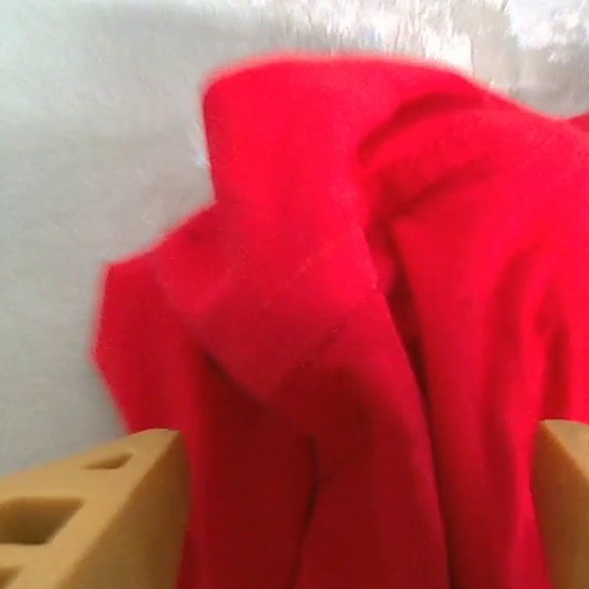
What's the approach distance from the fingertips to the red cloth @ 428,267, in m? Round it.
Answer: about 0.03 m
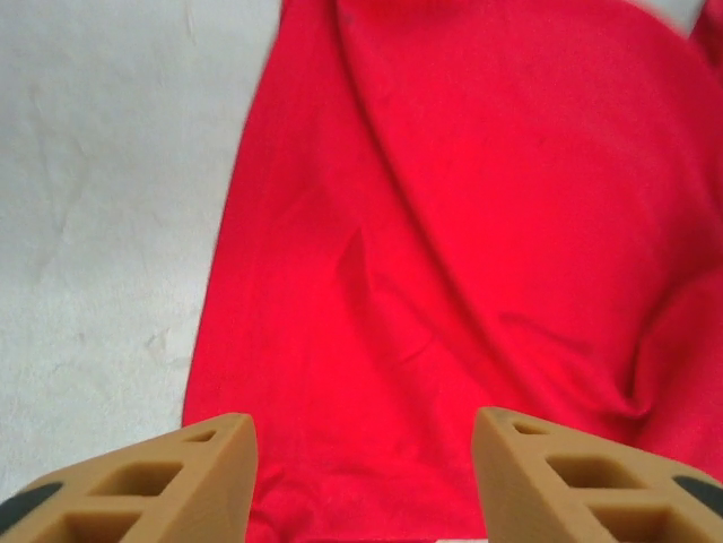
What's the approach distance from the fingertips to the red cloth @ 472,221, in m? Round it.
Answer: about 0.19 m
